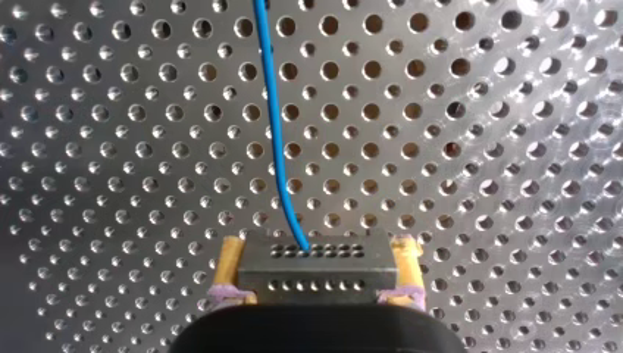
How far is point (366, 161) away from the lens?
228mm

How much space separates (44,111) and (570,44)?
261 millimetres

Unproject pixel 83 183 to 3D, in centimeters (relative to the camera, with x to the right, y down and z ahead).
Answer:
(-13.0, -0.3, 25.2)

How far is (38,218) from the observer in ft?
0.858

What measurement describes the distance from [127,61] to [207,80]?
0.132 ft

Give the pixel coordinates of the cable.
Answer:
(275, 125)

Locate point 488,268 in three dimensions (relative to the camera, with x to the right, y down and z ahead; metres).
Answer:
(0.097, 0.044, 0.246)

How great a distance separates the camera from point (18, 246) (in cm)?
27.1

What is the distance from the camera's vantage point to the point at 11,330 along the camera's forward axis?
0.983ft

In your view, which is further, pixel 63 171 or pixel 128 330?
pixel 128 330

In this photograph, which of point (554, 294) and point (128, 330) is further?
point (128, 330)

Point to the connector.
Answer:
(316, 275)

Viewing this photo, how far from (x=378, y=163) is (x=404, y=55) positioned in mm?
55

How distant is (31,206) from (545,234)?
11.36 inches

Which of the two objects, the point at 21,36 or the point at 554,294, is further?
the point at 554,294

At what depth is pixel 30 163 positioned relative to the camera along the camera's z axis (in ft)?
0.815

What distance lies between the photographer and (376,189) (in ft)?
0.770

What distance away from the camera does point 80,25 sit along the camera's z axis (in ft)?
0.707

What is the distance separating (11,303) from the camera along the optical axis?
29.0 cm
